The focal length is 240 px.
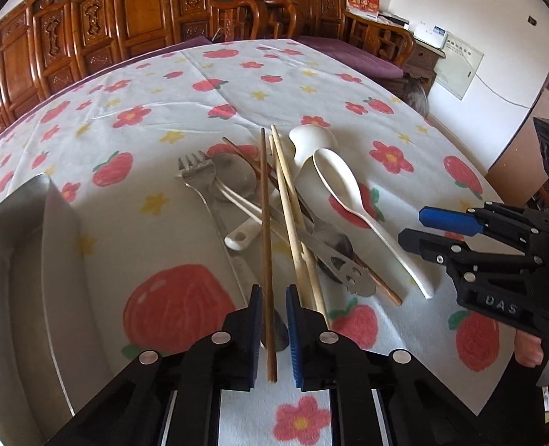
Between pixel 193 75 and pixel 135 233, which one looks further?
pixel 193 75

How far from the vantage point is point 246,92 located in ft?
0.970

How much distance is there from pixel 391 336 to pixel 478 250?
15.5cm

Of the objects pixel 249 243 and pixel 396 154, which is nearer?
pixel 249 243

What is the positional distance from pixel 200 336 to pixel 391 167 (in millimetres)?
241

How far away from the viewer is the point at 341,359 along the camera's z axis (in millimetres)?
64

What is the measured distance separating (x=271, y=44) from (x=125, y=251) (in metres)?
0.596

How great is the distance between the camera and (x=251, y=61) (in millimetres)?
381

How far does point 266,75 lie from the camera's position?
1.112 ft

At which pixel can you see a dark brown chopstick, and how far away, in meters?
(266, 222), 0.164 meters

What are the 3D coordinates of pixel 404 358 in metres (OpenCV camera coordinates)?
(0.043, 0.044, 0.061)

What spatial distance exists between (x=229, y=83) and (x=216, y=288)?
306 millimetres

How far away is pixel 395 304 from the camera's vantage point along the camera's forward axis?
14.9cm

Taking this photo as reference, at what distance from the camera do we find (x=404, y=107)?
34.6 centimetres

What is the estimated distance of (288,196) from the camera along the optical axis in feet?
0.571

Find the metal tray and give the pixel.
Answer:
(10, 279)

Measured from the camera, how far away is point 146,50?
76.8 centimetres

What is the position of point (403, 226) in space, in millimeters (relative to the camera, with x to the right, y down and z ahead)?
(115, 2, 189)

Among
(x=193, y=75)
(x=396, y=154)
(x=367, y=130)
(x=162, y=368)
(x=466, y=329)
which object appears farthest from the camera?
(x=193, y=75)

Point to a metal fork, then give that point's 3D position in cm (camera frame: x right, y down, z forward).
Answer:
(198, 172), at (-5.7, -3.9, 17.0)
